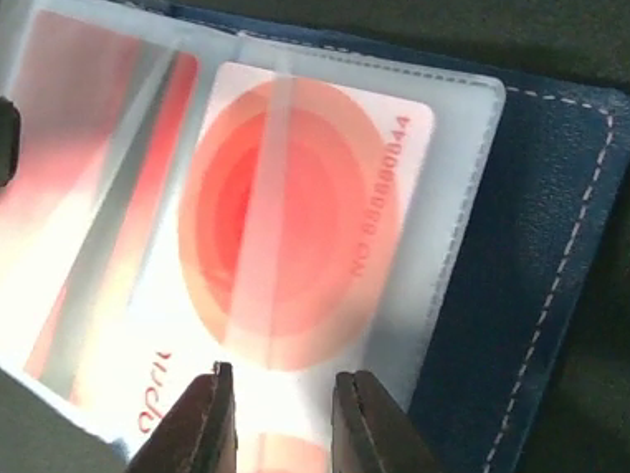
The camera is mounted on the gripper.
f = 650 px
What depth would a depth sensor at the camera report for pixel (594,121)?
Approx. 11 cm.

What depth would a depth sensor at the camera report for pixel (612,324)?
Approx. 11 cm.

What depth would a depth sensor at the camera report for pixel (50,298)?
Approx. 15 cm.

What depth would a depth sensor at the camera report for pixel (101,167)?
Approx. 14 cm.

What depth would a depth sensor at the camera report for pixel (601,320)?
Approx. 11 cm.

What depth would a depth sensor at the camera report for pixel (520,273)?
Approx. 11 cm.

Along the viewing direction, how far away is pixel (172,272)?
Approx. 13 cm.

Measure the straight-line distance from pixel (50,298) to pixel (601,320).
Approx. 12 cm.

